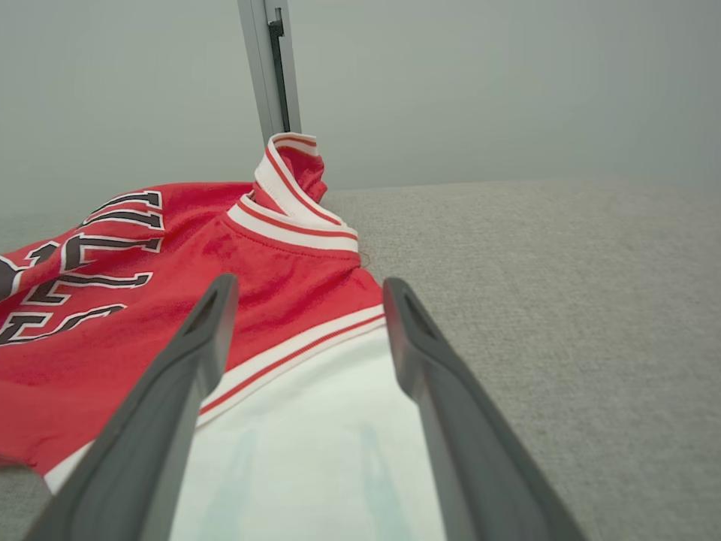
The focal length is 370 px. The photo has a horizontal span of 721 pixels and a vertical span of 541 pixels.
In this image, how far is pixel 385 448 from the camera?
0.463 ft

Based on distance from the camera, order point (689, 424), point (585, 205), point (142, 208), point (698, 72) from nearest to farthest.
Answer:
point (689, 424)
point (142, 208)
point (585, 205)
point (698, 72)

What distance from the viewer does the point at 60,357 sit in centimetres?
15.9

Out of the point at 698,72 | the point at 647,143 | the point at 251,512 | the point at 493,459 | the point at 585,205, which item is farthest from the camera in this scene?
the point at 647,143

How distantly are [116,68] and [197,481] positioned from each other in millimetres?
619

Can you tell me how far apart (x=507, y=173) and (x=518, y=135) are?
6.0 cm

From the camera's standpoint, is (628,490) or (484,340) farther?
(484,340)

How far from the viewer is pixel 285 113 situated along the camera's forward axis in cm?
57.1

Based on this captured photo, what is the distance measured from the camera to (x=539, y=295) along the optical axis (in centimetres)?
21.4

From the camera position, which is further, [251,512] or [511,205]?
[511,205]

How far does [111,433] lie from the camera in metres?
0.057

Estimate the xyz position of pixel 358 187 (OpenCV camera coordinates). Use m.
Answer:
(-0.005, -0.143, 0.637)

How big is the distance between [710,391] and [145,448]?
215 millimetres

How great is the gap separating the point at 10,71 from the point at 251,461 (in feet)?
2.404

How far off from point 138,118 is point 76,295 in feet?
1.588

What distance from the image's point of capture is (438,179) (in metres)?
0.631

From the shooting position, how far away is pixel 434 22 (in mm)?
494

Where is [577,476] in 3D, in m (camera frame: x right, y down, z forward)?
(0.077, 0.073, 0.139)

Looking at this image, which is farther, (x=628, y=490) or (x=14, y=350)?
(x=14, y=350)

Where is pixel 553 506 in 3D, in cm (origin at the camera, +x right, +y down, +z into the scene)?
(2.8, 3.5, 5.7)

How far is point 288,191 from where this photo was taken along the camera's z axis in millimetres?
231

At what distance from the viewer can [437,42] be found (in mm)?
508
